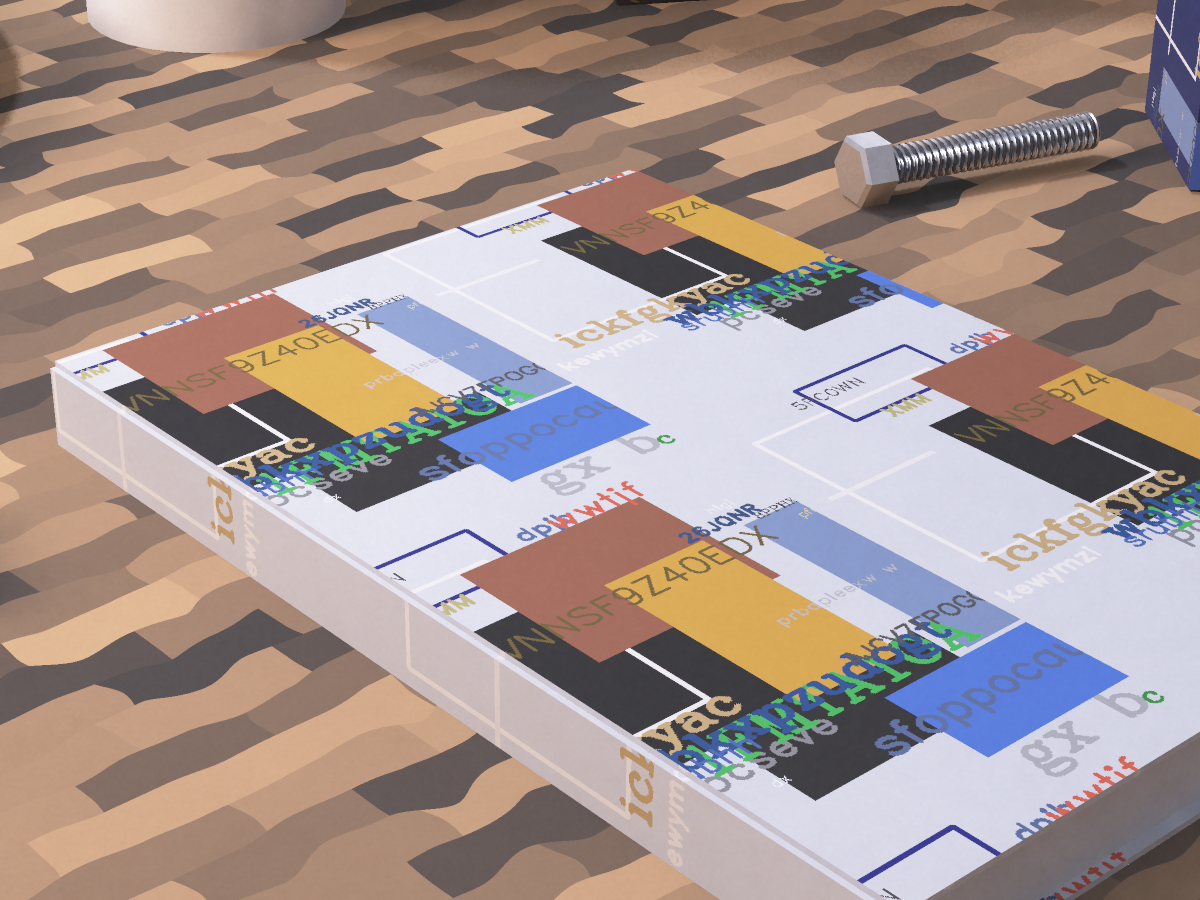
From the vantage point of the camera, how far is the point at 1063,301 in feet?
1.527

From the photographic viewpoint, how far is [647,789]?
0.318m

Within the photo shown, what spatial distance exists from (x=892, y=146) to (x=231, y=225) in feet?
0.425

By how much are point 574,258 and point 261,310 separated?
5.6cm

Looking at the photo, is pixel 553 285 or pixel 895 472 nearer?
pixel 895 472

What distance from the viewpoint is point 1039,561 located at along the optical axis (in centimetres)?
35.6

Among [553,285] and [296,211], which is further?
[296,211]

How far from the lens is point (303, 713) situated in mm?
348

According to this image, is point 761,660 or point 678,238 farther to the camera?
point 678,238

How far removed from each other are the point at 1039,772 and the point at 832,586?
0.048 meters

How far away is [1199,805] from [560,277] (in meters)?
0.155

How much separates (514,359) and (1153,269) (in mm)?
137

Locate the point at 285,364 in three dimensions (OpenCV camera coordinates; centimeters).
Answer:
(-5.0, -1.4, 40.7)

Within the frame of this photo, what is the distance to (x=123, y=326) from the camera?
45.3cm

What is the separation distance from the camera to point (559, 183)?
512mm

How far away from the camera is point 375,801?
0.331 metres

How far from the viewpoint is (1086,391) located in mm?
402

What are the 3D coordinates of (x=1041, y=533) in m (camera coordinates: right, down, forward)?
(0.062, 0.012, 0.363)

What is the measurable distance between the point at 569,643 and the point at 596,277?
0.115 metres

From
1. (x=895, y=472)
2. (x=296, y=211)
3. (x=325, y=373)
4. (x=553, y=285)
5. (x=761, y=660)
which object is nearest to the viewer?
(x=761, y=660)

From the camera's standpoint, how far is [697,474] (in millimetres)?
377

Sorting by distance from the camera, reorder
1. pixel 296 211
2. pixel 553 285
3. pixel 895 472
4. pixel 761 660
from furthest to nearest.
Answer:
pixel 296 211 > pixel 553 285 > pixel 895 472 > pixel 761 660

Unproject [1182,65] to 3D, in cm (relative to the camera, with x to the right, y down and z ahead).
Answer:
(11.7, -7.7, 51.5)
